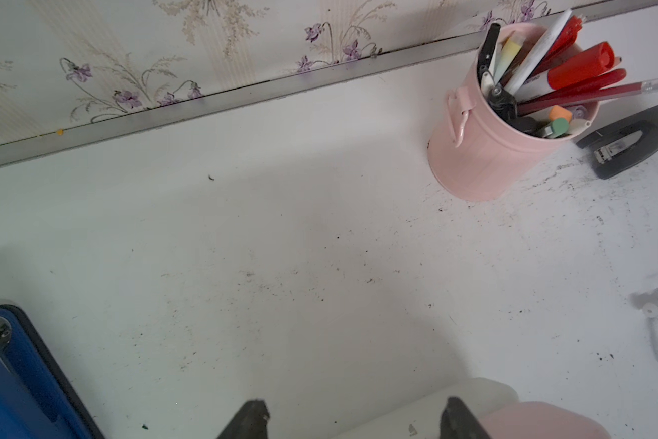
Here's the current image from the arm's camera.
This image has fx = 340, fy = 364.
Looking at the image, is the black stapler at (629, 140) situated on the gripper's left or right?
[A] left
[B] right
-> B
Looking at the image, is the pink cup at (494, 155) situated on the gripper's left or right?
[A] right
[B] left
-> A
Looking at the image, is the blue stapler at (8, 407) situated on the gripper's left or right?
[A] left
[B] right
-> A
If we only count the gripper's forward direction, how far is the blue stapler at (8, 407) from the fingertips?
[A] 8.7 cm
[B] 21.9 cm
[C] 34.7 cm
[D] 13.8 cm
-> A
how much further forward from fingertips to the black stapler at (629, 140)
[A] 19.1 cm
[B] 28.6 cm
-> B
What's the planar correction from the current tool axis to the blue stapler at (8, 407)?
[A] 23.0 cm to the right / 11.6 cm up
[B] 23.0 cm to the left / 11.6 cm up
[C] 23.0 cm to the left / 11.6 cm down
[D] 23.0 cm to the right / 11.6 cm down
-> C
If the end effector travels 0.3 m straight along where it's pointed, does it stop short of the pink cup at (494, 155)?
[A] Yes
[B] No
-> B
